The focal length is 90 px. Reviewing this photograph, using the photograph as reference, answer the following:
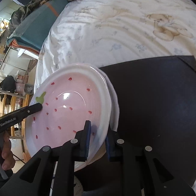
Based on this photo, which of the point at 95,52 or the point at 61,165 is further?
the point at 95,52

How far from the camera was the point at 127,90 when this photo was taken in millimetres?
157

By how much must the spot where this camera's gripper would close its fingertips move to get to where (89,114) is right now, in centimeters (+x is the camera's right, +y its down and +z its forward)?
(-1.3, -1.4, 1.2)

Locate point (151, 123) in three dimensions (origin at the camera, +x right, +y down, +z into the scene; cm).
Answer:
(8.5, 4.0, 12.6)

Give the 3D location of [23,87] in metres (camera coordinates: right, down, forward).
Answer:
(-1.708, -0.247, 1.617)

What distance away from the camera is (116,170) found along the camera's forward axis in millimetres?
130

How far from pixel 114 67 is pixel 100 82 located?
0.073 meters

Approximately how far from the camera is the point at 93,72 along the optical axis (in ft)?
0.451

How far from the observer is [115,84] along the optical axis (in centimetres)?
17.1

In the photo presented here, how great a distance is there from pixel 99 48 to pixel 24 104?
5.046ft

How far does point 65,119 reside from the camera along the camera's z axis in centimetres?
16.3

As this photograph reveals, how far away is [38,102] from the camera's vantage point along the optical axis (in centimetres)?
18.6

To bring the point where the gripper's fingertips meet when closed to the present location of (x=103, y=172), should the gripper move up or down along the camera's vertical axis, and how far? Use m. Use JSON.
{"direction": "down", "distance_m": 0.106}

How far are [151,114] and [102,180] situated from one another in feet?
0.525

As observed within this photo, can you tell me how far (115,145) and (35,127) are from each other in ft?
0.606

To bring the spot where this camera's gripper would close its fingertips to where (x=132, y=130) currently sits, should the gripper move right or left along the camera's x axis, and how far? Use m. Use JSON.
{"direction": "right", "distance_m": 0.057}

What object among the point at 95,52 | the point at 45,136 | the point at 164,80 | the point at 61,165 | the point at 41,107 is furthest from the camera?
the point at 95,52

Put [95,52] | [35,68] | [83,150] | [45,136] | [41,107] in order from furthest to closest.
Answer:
[35,68] > [95,52] > [41,107] > [45,136] > [83,150]

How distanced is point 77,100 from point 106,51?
133 millimetres

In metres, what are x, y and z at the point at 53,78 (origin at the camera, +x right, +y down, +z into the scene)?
(-0.094, -0.042, 0.181)

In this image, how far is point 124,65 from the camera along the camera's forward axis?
0.557ft

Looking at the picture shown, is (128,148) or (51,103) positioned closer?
(128,148)

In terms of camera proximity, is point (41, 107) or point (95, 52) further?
point (95, 52)

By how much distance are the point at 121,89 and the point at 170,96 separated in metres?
0.089

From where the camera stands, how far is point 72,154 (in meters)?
0.063

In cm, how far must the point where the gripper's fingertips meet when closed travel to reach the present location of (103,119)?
2.7

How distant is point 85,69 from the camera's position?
0.147 meters
